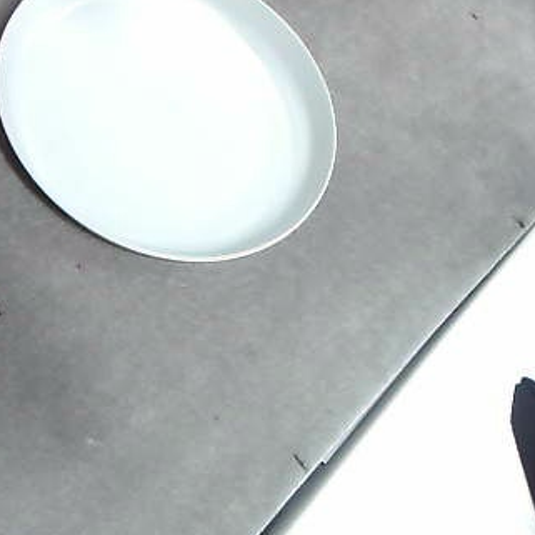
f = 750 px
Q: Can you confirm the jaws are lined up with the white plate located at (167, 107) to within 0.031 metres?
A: No
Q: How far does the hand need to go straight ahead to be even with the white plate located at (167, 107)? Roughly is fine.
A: 0.31 metres forward.
